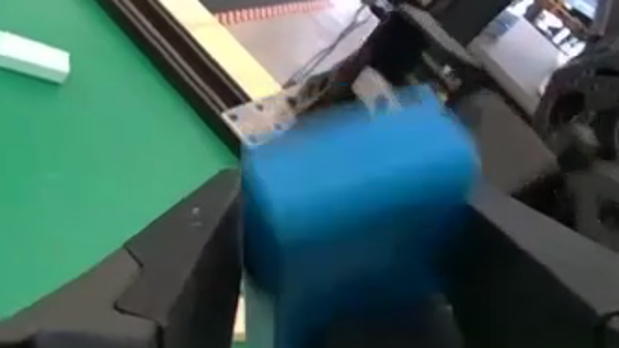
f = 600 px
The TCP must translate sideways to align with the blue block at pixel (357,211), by 0.1 cm to the right.
